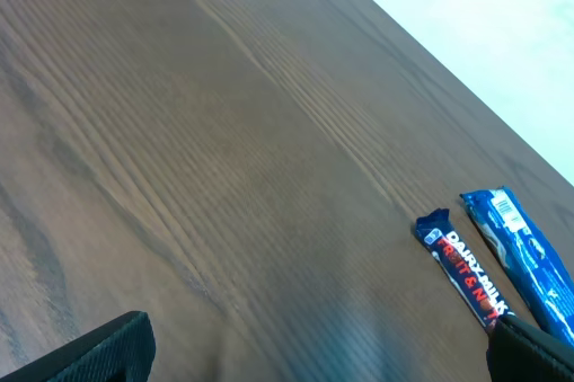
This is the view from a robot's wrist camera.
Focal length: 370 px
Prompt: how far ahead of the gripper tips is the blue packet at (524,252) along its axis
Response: I'd say 20.6 cm.

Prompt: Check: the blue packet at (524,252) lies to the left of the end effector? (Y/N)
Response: N.

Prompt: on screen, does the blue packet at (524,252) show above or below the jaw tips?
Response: In the photo, the blue packet at (524,252) is above the jaw tips.

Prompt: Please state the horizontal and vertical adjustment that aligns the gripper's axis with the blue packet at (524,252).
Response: Move the gripper 18.7 cm to the right and 11.3 cm down.

